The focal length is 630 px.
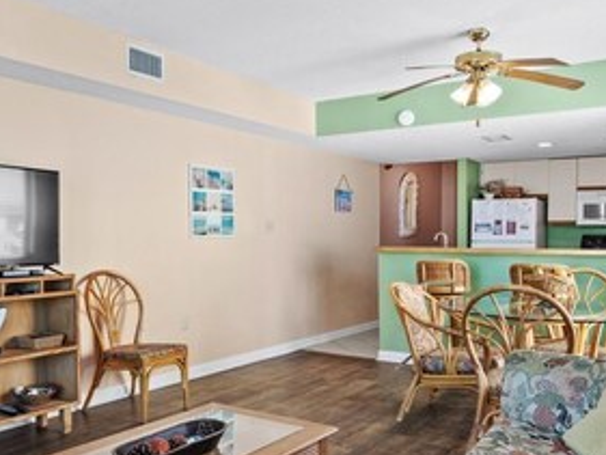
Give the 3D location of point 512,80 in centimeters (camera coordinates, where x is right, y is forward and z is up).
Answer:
(168, 549, 118)

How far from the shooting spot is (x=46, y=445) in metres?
3.46

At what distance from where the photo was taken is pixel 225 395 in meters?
4.69

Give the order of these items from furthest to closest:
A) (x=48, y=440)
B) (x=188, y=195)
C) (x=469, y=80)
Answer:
(x=188, y=195) → (x=469, y=80) → (x=48, y=440)

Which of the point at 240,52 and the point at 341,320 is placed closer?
the point at 240,52

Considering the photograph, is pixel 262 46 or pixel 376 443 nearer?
pixel 376 443

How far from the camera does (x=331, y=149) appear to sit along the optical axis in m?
7.20

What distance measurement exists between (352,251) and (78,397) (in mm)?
4544

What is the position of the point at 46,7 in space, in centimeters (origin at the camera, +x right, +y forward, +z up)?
(-153, 370, 129)

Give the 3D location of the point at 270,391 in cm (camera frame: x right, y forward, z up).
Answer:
(-27, 483, -129)

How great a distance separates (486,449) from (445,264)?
3.80 m

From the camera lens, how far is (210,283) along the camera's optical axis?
550cm

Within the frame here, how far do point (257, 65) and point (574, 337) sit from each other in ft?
9.85

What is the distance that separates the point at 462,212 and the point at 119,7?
5.57 metres

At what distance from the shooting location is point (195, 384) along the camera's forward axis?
5030 mm

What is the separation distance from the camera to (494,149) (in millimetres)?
7455

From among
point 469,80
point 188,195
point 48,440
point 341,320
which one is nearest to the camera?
point 48,440

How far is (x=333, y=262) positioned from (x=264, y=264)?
4.60ft

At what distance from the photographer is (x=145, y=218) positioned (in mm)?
4865

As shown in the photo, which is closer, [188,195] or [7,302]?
[7,302]

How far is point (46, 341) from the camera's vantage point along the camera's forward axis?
12.1 ft

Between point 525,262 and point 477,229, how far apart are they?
2379 mm

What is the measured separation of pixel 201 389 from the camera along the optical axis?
4901 mm
